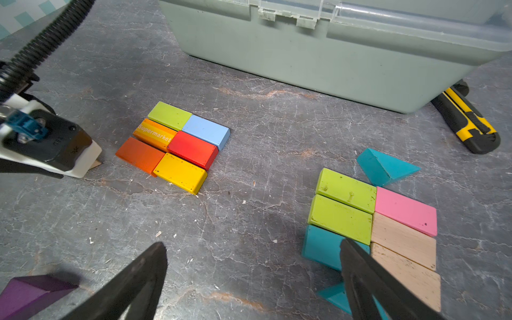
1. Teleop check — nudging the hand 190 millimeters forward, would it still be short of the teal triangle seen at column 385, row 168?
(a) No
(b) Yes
a
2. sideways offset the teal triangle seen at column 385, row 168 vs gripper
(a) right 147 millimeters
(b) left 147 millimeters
a
